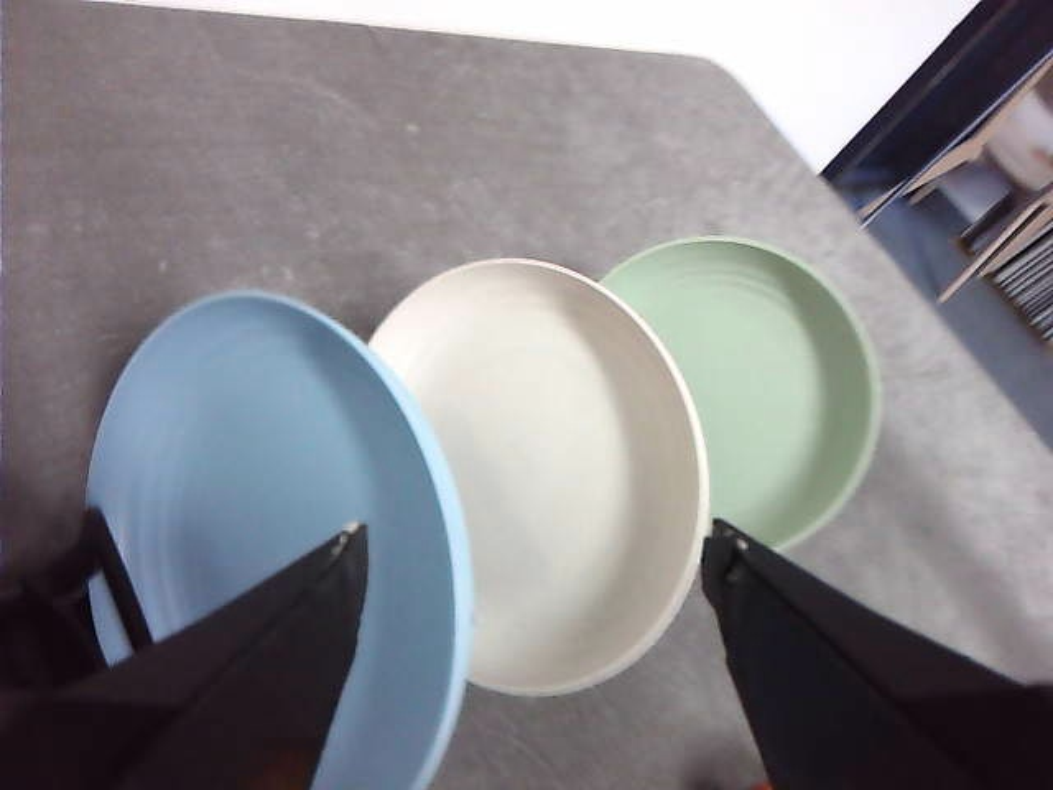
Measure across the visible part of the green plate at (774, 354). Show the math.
True span ≈ 17.9 cm
Opposite edges: (701, 239), (832, 514)
Apparent span = sqrt((832 - 701)^2 + (514 - 239)^2) = 305 px
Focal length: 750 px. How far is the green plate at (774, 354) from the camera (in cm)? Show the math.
Distance from the camera = focal length * true span / apparent span = 750 * 17.9 / 305 = 44.0 cm
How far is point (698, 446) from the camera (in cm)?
30.4
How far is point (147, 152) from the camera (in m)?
0.49
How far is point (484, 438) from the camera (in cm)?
38.2
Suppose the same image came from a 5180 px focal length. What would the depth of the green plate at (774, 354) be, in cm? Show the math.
Distance from the camera = focal length * true span / apparent span = 5180 * 17.9 / 305 = 304.0 cm
